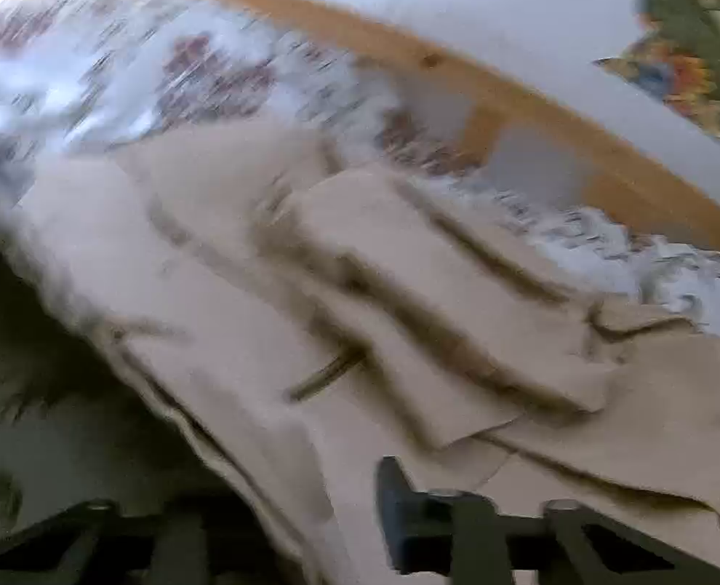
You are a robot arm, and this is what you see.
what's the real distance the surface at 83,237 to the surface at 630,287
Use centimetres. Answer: Roughly 50cm in a straight line.
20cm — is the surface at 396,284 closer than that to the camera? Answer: No
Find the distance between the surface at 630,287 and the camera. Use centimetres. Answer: It's about 51cm away.
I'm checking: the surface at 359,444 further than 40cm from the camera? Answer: No
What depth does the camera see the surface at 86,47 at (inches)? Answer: That's 19in.
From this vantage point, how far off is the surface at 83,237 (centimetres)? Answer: That's 31cm.
